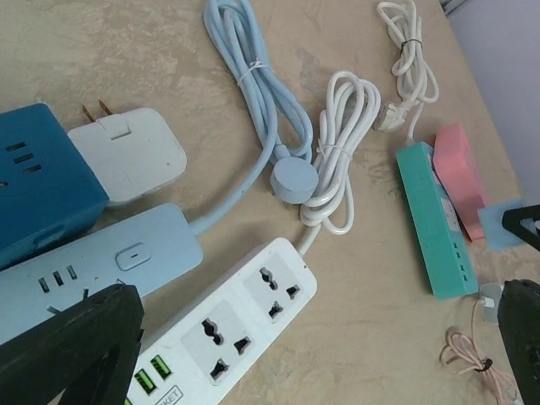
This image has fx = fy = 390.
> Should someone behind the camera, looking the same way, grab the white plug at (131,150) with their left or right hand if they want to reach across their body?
Right
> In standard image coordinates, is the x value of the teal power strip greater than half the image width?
Yes
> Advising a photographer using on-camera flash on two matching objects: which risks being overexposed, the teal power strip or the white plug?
The white plug
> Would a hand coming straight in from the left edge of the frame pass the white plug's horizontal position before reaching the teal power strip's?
Yes
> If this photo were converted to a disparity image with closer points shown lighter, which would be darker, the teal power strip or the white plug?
The teal power strip
